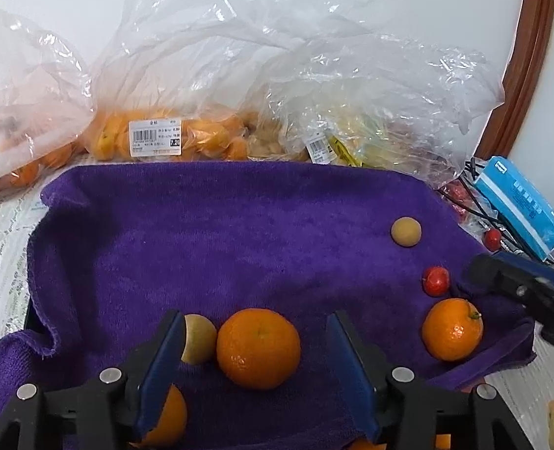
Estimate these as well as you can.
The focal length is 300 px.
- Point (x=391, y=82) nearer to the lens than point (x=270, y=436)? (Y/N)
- N
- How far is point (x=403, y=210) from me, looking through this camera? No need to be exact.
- 12 inches
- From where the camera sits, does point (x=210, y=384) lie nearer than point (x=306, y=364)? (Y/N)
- Y
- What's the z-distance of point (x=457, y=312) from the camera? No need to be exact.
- 6 inches
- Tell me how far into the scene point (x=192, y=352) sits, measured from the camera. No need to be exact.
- 5 inches
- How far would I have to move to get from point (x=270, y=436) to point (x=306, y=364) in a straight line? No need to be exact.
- 2 inches
